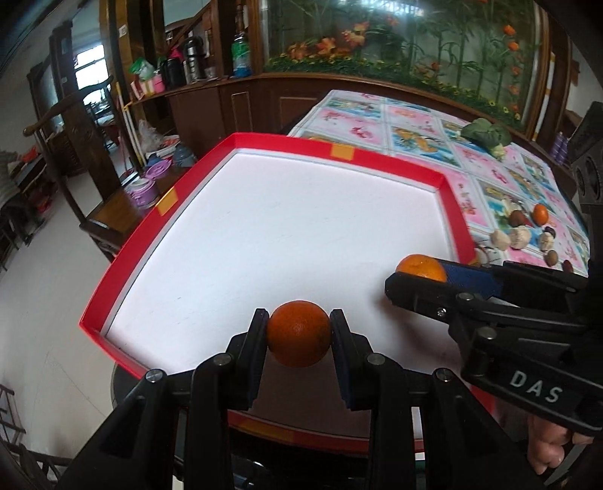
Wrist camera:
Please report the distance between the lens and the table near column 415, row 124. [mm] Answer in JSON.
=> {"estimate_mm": 427}
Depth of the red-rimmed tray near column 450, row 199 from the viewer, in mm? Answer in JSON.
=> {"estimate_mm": 201}
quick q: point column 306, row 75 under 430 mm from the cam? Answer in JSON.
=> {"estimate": false}
